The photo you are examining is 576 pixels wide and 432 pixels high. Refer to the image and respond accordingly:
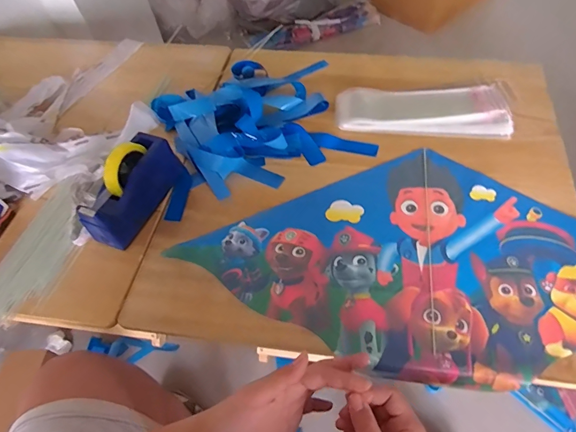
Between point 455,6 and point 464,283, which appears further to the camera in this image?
point 455,6

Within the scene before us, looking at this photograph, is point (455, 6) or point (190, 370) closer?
point (190, 370)

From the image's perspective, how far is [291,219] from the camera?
73.4cm

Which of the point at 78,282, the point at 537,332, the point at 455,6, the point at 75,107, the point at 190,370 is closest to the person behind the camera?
the point at 537,332

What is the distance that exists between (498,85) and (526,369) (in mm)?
628

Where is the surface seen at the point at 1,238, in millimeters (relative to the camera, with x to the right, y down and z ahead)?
(-523, 42, 756)

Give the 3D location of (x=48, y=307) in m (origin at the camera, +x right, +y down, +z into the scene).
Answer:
(-0.401, 0.154, 0.683)

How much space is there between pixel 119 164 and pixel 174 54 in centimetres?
46.1

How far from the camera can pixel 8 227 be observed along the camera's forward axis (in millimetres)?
773

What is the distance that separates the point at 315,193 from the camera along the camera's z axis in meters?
0.76

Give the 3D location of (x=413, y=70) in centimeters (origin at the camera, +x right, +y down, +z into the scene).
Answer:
(31.1, -35.9, 97.0)

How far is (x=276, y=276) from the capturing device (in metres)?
0.67

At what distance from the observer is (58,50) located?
1.10 meters

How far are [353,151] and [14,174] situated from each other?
659mm

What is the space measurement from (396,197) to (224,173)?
341mm

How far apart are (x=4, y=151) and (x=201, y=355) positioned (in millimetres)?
671

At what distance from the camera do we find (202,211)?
774 mm

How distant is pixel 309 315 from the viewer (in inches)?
24.71

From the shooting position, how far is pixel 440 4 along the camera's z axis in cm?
180.8

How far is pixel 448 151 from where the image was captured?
802mm

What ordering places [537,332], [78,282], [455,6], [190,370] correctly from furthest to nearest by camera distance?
[455,6]
[190,370]
[78,282]
[537,332]

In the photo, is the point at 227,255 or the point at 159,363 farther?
the point at 159,363

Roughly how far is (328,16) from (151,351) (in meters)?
1.64
